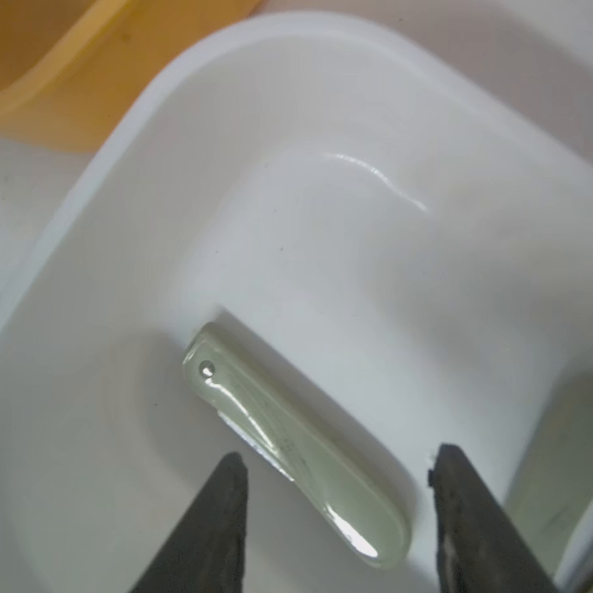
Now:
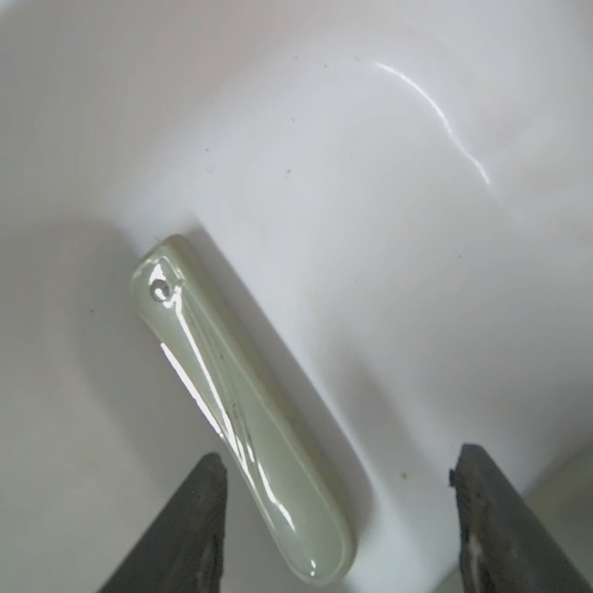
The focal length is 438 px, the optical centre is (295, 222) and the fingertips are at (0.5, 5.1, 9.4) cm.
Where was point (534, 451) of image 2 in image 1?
[529, 399]
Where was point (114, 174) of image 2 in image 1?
[152, 291]
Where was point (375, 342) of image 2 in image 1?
[381, 357]
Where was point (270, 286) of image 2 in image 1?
[290, 339]
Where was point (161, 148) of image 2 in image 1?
[182, 261]
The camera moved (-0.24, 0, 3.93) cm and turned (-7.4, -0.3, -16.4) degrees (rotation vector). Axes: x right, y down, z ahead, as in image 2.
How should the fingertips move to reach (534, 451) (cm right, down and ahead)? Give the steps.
Match in image 1: (529, 399)
Lens distortion: small, but non-square pixels can throw off triangulation
Estimated depth ≈ 12.2 cm
Right of the camera ≈ 6.6 cm
Down from the camera ≈ 6.0 cm
Offset = (right, down, depth) − fingertips = (6.6, 6.0, 12.2) − (0.5, 5.1, 9.4) = (6.1, 0.9, 2.8) cm
Between the fingers? no
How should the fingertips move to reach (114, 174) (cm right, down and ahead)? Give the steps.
Match in image 1: (152, 291)
Lens distortion: small
Without the rotation = (152, 291) rotated by (7.4, 0.3, 16.4) degrees = (150, 192)
Shift in x = 150 − 114 = 36 px
Pixels from centre = 150 − 295 = -145 px
Depth = (focal length × move right − pixels from centre × move ahead) / shift = (438 × (-0.24) − (-145) × 3.93) / 36 = (-105.12 − (-569.85)) / 36 = 464.73 / 36 = 12.9 cm
Right of the camera = (x − centre x) × depth / focal length = (114 − 295) × 12.9 / 438 = -5.3 cm
Down from the camera = (y − centre y) × depth / focal length = (174 − 222) × 12.9 / 438 = -1.4 cm
Offset = (right, down, depth) − fingertips = (-5.3, -1.4, 12.9) − (0.5, 5.1, 9.4) = (-5.8, -6.5, 3.5) cm
Between the fingers? no
